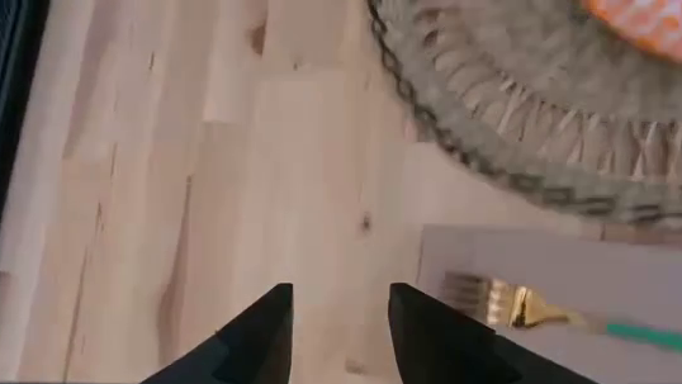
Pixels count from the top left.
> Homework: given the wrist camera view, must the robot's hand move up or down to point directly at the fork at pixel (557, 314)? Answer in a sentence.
I'd say down.
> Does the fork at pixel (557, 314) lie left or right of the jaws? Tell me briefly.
Hmm, right.
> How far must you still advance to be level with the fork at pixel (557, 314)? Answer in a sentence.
The fork at pixel (557, 314) is 113 millimetres ahead.
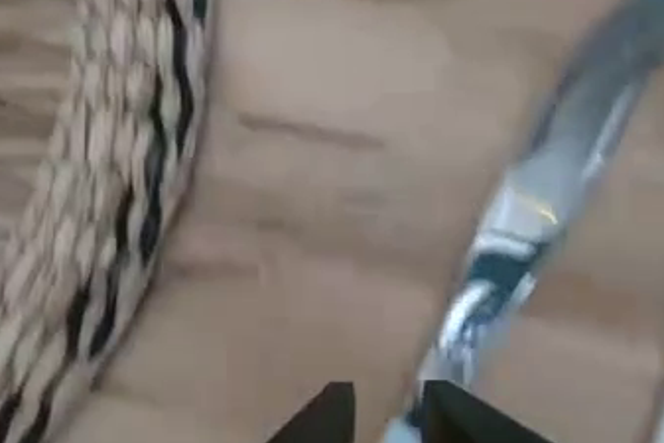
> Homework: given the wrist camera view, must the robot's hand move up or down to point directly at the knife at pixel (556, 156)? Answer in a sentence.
I'd say up.
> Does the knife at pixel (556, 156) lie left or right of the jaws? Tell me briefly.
Hmm, right.
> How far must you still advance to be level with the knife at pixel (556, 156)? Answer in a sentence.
The knife at pixel (556, 156) is 51 millimetres ahead.
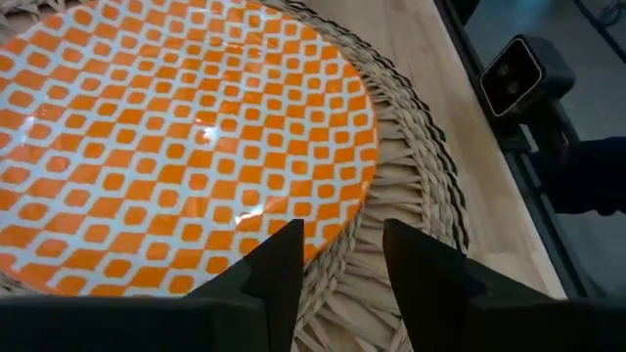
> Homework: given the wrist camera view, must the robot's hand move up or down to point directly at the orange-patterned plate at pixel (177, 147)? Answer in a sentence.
I'd say up.
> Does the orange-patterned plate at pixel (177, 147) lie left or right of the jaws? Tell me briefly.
Hmm, left.
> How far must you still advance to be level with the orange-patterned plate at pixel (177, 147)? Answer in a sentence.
The orange-patterned plate at pixel (177, 147) is 75 millimetres ahead.
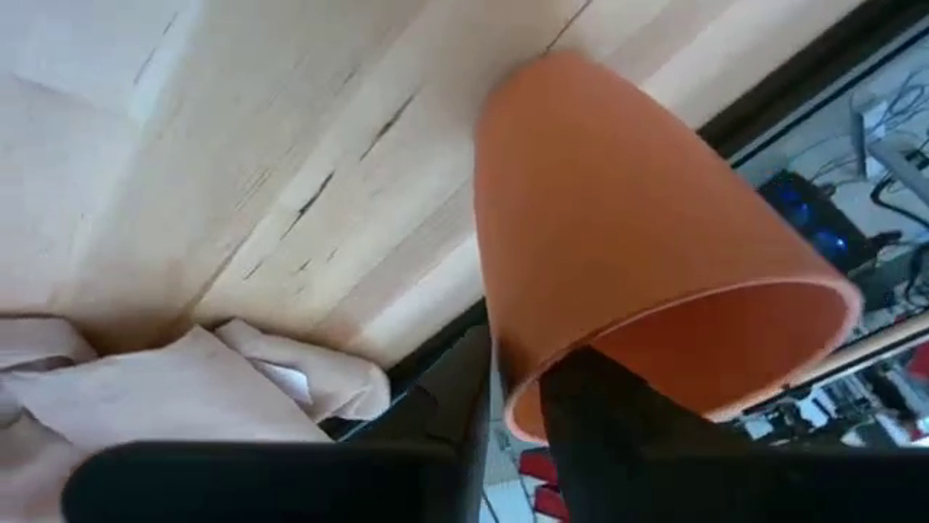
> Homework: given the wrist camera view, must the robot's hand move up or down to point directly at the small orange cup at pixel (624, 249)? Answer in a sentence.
I'd say up.
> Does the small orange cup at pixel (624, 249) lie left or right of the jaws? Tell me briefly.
Hmm, right.
